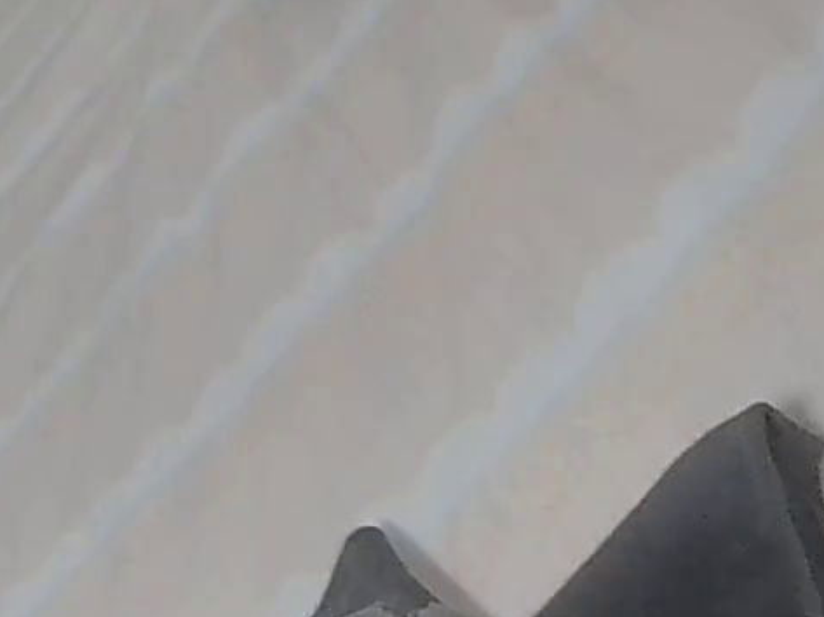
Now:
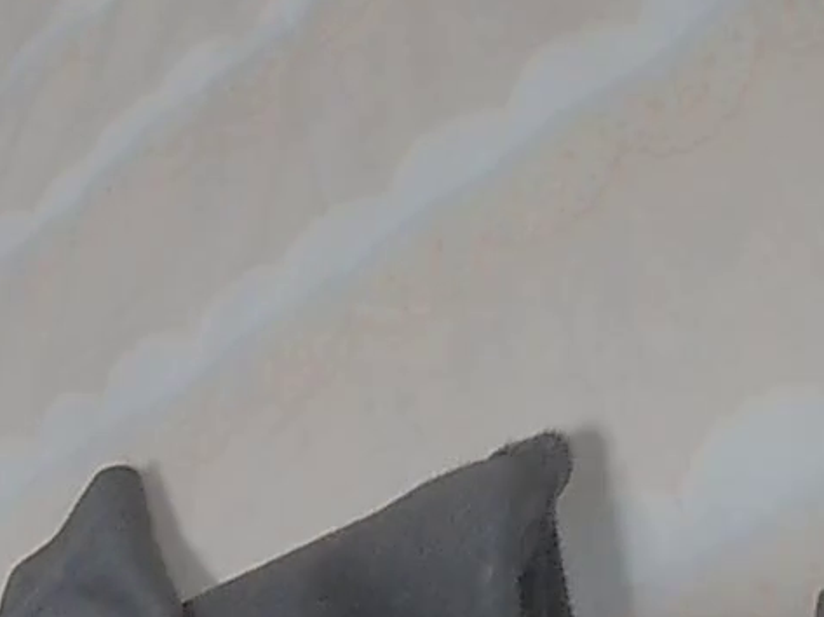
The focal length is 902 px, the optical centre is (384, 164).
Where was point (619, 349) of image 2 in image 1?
[820, 386]
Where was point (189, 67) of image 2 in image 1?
[323, 264]
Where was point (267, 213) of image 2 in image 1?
[460, 369]
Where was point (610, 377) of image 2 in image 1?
[821, 409]
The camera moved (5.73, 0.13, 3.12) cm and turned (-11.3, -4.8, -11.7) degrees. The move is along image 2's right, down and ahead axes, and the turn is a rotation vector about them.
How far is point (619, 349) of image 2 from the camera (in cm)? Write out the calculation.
In image 1: (820, 386)
Lens distortion: too large to triangulate
Depth: about 13.5 cm
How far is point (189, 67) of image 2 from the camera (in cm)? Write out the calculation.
In image 1: (323, 264)
Lens distortion: small
Corrected for the turn = (323, 264) rotated by (11.3, 4.8, 11.7) degrees = (398, 80)
Parallax in x = 398 - 189 = 209 px
Pixels from centre = 398 - 384 = 14 px
Depth = (focal length * move right - pixels from centre * move ahead) / parallax = (902 * 5.73 - 14 * 3.12) / 209 = (5168.46 - 43.68) / 209 = 5124.78 / 209 = 24.5 cm
